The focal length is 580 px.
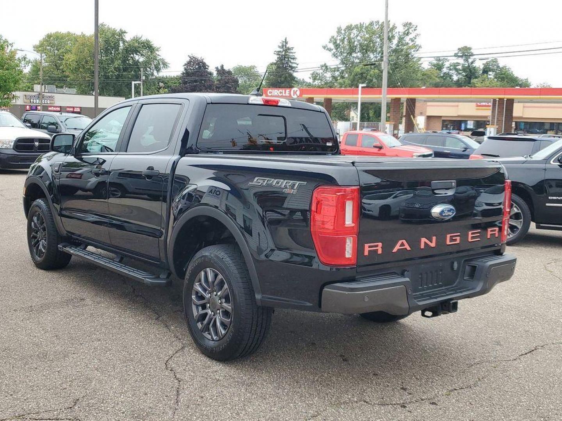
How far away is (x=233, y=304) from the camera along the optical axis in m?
3.76

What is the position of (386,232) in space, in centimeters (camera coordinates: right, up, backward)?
(64, -14, -346)

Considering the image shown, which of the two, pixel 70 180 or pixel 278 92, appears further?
pixel 278 92

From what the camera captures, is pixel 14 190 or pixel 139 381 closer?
pixel 139 381

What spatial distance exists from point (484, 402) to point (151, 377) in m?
2.09

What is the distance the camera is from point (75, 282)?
237 inches

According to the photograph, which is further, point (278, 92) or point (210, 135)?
point (278, 92)

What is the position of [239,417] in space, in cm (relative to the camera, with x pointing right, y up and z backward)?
(-24, -117, -325)

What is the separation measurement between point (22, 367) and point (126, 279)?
237 centimetres

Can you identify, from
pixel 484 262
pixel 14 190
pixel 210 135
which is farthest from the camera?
pixel 14 190

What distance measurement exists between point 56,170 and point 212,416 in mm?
3808

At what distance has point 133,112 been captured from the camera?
17.2ft

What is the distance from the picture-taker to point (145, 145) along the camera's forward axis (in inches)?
196

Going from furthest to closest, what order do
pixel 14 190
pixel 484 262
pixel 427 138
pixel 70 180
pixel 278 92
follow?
1. pixel 278 92
2. pixel 427 138
3. pixel 14 190
4. pixel 70 180
5. pixel 484 262

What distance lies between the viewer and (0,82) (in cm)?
3338

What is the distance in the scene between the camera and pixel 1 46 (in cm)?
3375

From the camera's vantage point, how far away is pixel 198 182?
4.14 m

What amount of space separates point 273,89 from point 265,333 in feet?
151

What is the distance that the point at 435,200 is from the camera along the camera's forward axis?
3.69 meters

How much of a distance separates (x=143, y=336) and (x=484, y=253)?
2.65 m

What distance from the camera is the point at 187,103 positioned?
15.5 feet

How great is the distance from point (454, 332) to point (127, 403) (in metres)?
2.71

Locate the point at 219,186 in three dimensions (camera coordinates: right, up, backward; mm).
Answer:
(-420, 164, -3930)
